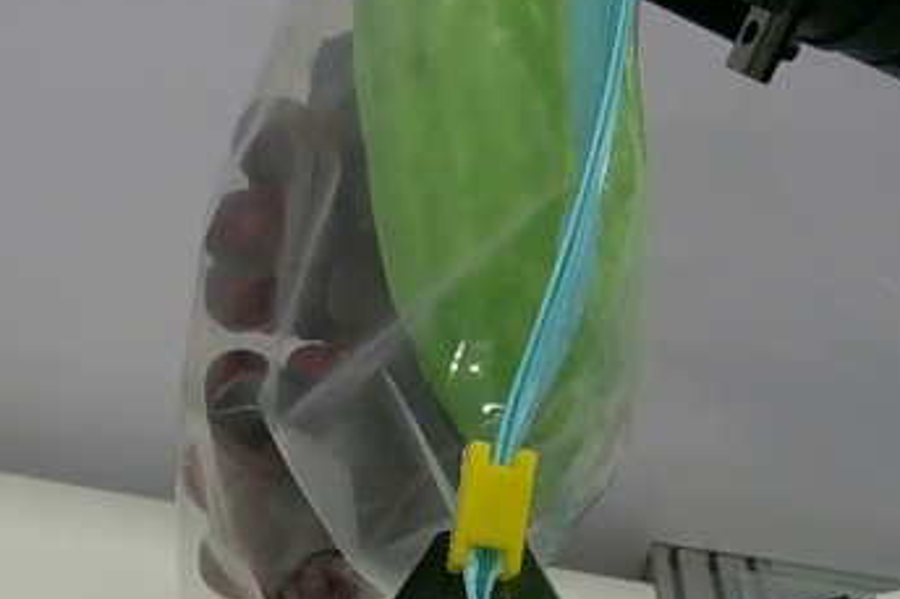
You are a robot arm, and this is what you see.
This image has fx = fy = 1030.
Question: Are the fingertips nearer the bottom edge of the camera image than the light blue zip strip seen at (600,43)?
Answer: Yes.

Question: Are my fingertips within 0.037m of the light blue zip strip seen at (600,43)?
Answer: No

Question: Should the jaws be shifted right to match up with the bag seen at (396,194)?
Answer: No

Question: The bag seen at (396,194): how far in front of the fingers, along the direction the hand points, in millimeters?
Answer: Close to 56mm.

